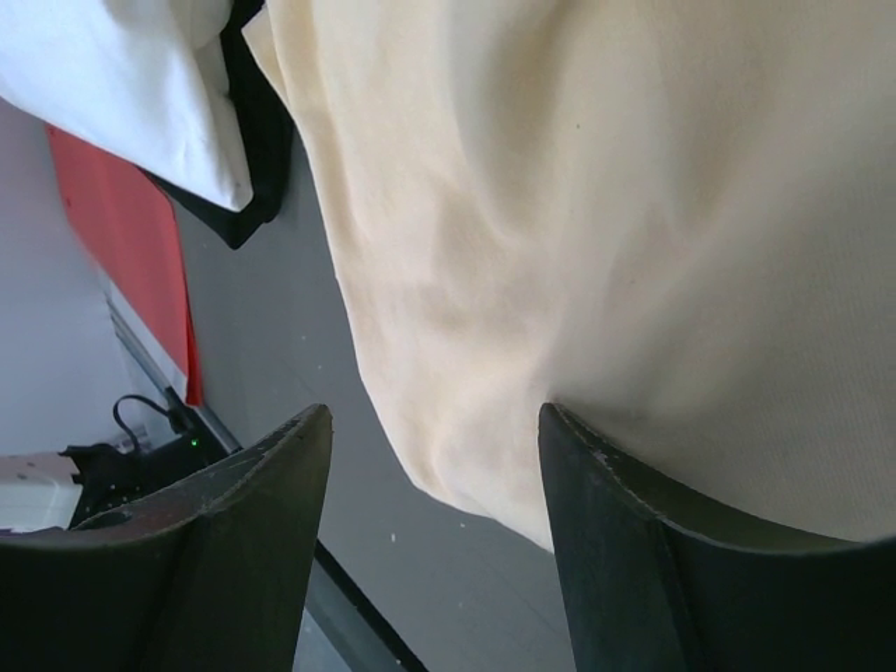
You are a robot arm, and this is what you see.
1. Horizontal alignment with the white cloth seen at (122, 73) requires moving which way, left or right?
left
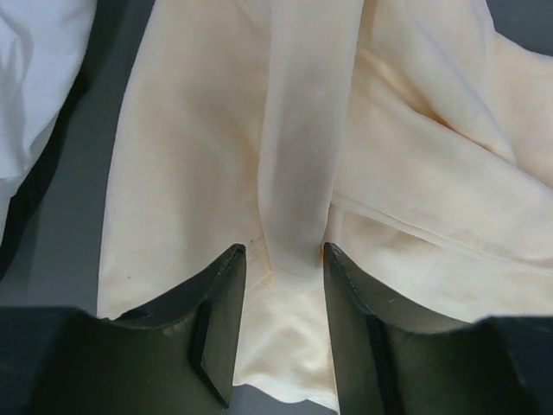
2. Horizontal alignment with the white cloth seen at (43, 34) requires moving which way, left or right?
left
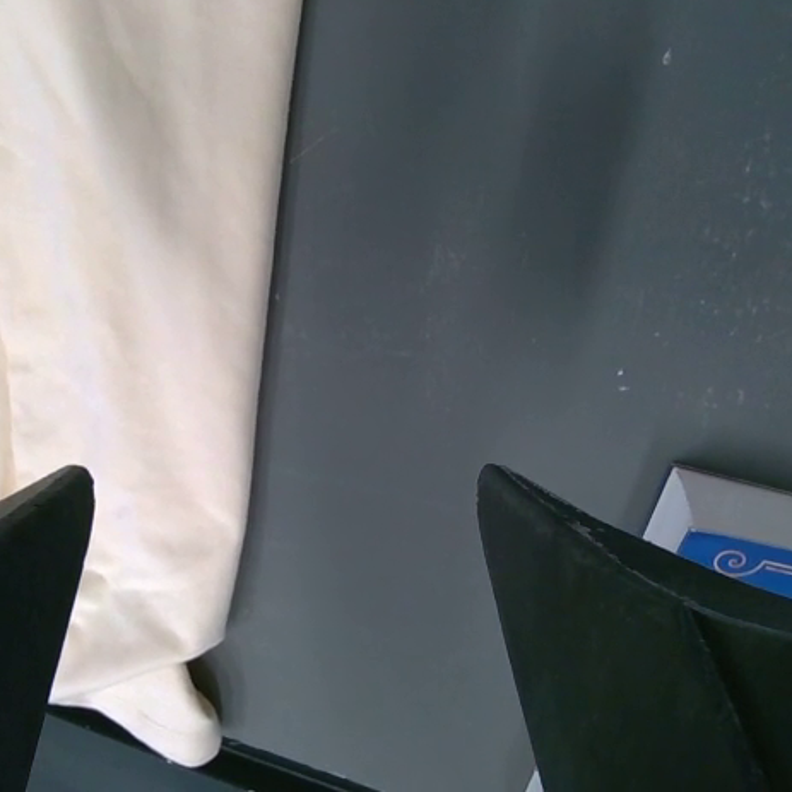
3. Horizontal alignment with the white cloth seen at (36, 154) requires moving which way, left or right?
left
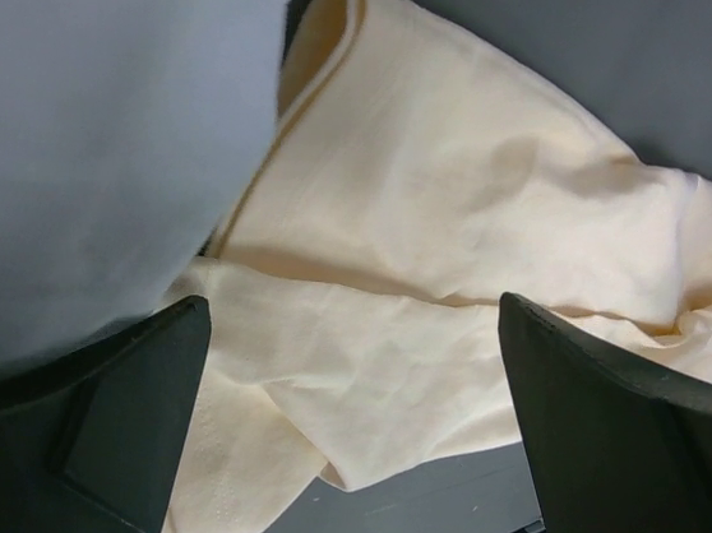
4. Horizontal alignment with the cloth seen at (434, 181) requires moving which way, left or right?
right
